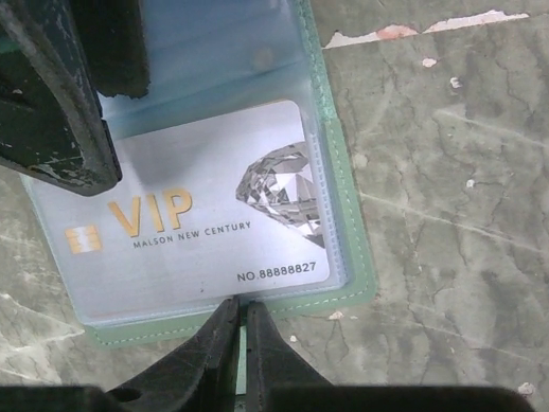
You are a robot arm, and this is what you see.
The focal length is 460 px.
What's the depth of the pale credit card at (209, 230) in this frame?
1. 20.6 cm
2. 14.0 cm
2.
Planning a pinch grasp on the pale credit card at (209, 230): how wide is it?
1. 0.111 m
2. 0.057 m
2.
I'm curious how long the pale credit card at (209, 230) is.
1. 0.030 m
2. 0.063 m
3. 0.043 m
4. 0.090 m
4.
